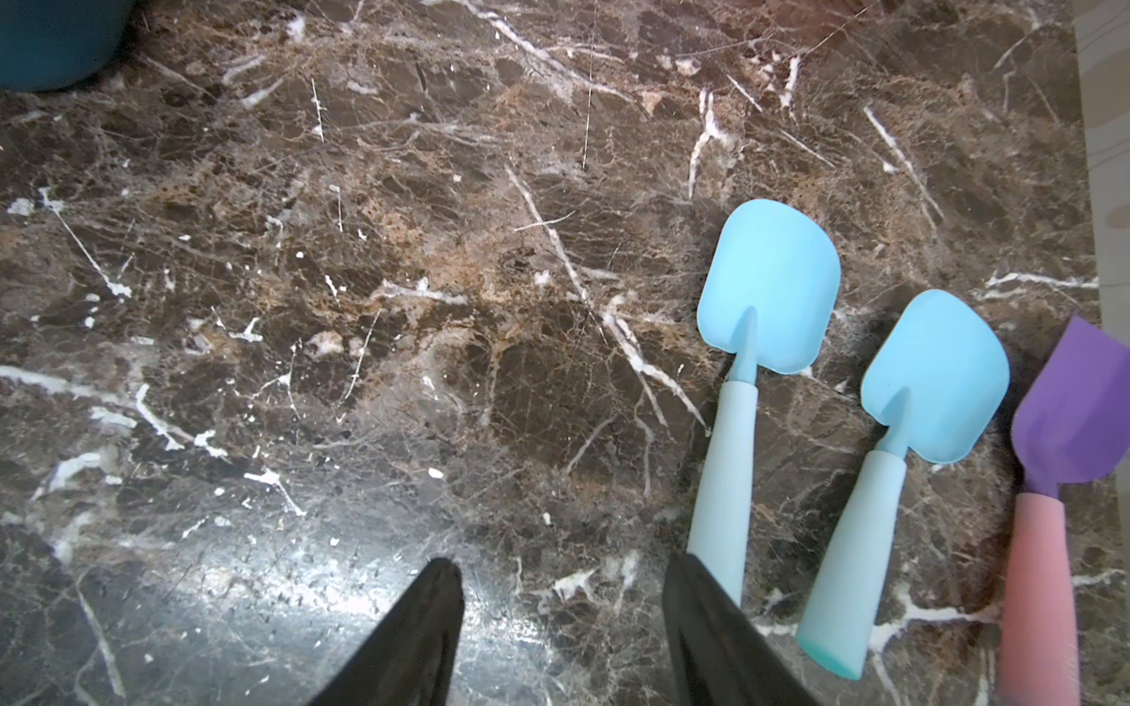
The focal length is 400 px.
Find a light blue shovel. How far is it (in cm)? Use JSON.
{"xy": [936, 380], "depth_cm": 21.5}
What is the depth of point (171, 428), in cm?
17.4
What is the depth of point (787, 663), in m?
0.197
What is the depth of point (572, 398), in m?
0.202
